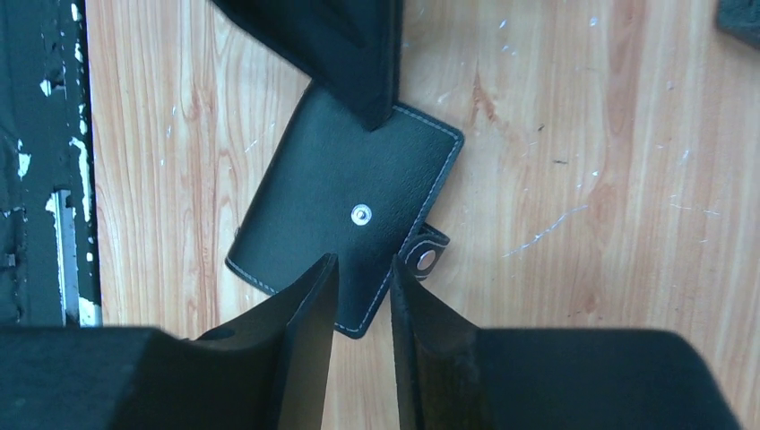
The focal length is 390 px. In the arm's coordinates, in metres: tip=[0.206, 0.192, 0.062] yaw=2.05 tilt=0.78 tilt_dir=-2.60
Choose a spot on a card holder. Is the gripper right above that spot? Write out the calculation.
Card holder: pixel (347, 193)
Spot straight below the gripper: (366, 253)
Gap right in the image: about -0.009 m
Gap up in the image: about 0.027 m
Image right, in the arm's axes = (cos(yaw), sin(yaw)) = (cos(2.05), sin(2.05)) = (-0.461, 0.887)
Image up, in the arm's axes = (-sin(yaw), cos(yaw)) = (-0.887, -0.461)
Move = gap right * image right + gap up * image up = -0.009 * (-0.461, 0.887) + 0.027 * (-0.887, -0.461) = (-0.020, -0.020) m
New position = tip + move = (0.206, 0.192) + (-0.020, -0.020) = (0.186, 0.172) m
Length of the move = sqrt((-0.020)^2 + (-0.020)^2) = 0.028 m
Lined up (within 0.02 m)? 0.028 >= 0.02, so no
